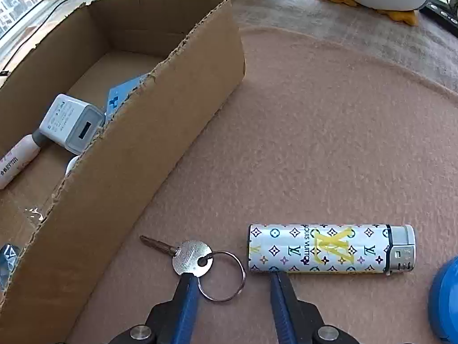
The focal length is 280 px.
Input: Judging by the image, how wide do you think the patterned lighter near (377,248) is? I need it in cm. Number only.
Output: 2.2
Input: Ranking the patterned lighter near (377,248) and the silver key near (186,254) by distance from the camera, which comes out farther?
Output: silver key
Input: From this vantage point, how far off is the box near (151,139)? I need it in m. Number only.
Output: 0.122
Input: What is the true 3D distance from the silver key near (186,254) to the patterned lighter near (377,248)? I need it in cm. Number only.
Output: 9.4
